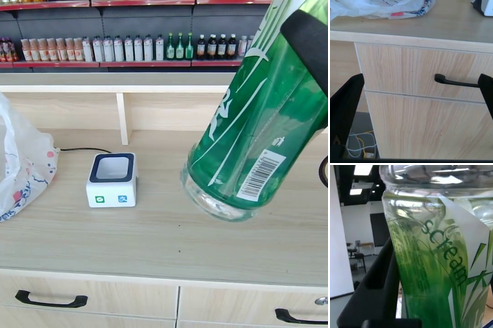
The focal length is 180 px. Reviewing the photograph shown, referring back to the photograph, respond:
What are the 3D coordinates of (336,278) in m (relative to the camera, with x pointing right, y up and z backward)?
(-1.543, -0.674, -3.880)

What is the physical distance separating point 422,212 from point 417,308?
0.051 meters

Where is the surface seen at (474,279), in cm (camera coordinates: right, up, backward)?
(3.0, -1.6, -8.3)

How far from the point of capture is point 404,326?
0.203 feet

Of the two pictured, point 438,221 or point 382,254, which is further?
point 382,254

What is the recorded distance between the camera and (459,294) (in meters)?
0.084

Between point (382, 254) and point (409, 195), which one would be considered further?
point (382, 254)

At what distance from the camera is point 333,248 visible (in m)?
3.820

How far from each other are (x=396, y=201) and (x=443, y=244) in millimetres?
29

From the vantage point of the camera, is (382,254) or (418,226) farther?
(382,254)

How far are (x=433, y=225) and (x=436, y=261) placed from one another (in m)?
0.017

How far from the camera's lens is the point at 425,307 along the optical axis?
0.091 metres

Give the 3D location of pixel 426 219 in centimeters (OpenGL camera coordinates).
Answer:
(0.7, 1.2, -7.4)

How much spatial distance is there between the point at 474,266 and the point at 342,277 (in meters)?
4.170

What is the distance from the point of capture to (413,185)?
7.8 cm

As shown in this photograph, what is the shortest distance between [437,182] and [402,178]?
0.67 inches

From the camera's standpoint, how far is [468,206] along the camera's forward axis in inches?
2.79

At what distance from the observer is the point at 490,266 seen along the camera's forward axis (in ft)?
0.277

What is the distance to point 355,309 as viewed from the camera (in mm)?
72

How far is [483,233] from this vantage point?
0.242ft

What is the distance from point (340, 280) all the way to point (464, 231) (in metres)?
4.183
